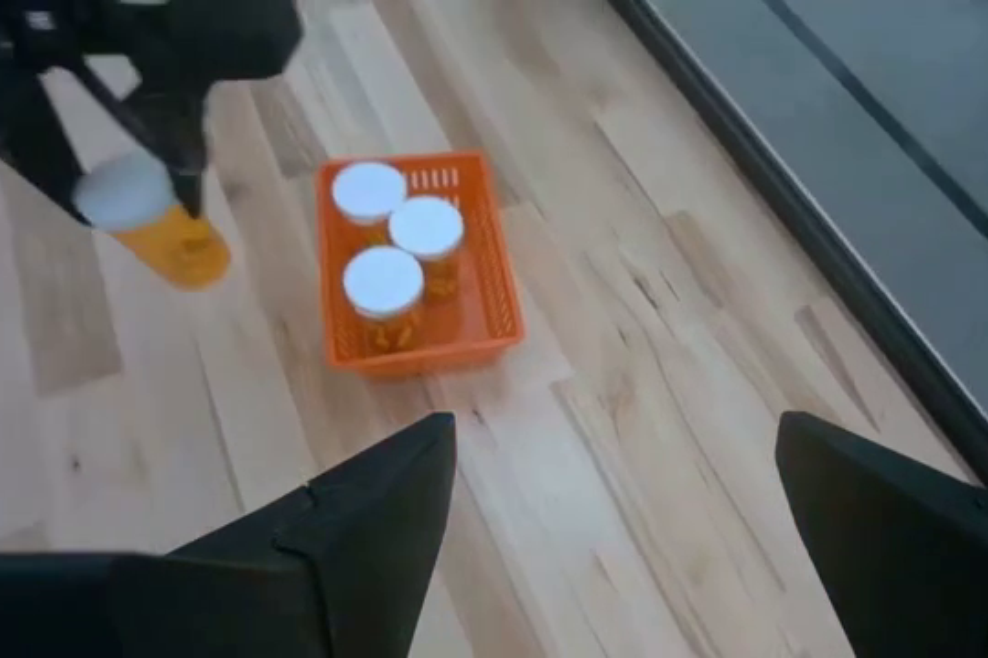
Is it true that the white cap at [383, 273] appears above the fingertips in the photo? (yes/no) yes
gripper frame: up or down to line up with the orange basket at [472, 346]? down
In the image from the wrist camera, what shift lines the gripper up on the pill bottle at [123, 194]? left 8.7 in; up 0.7 in
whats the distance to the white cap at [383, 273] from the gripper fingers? 10.7 in
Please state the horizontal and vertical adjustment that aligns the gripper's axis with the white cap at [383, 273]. left 4.6 in; down 1.4 in
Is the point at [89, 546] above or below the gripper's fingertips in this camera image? below
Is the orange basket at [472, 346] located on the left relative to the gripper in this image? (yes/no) yes
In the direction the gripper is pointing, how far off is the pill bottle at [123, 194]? 7.5 in
